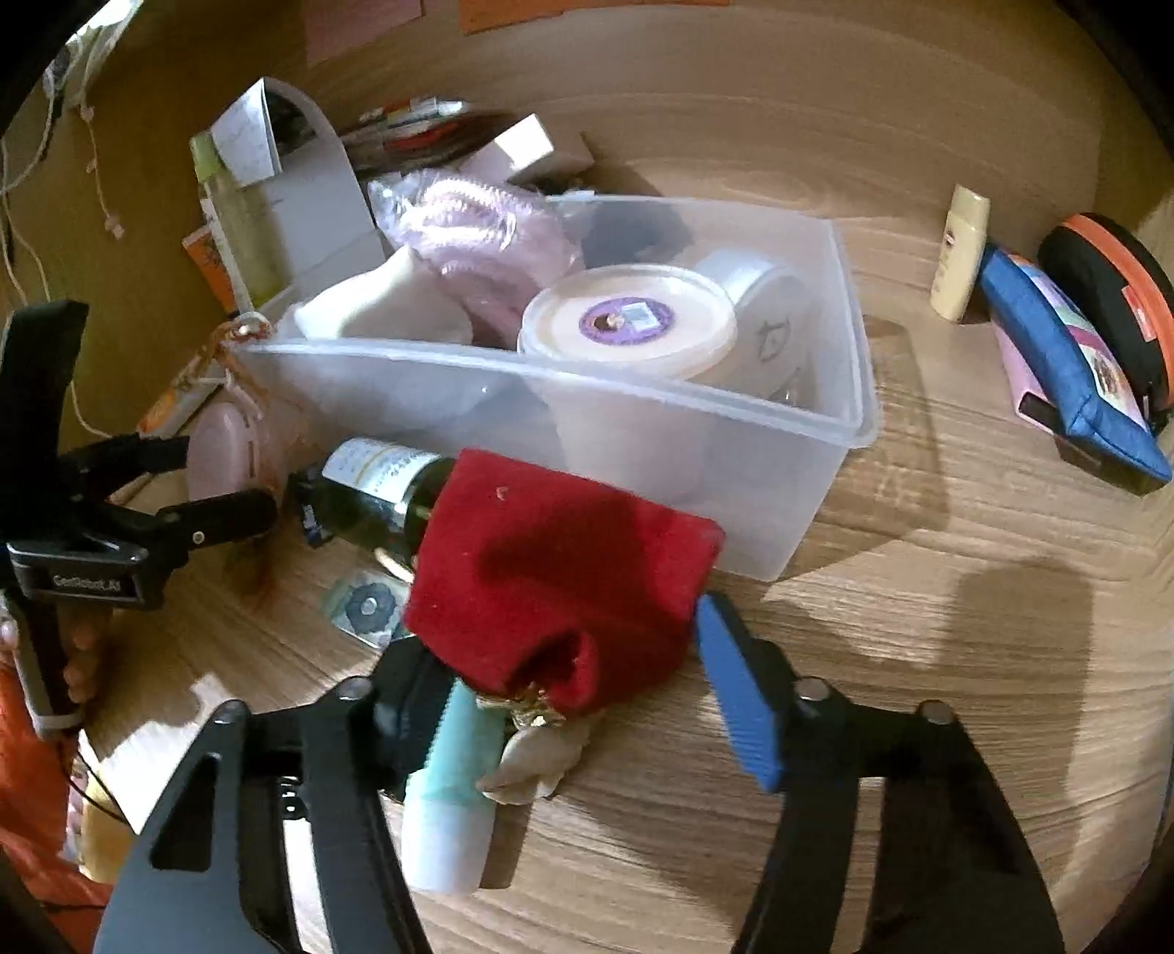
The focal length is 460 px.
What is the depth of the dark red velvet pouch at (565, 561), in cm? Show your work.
True span ≈ 5.3 cm
Opposite edges: (523, 691), (592, 481)
Span in pixels = √((592 - 523)² + (691 - 481)²) = 221 px
Distance from the camera = focal length · true span / span in pixels = 460 · 5.3 / 221 = 11.0 cm
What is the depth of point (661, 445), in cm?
11.0
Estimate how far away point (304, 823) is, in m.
0.097
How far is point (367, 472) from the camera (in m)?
0.140
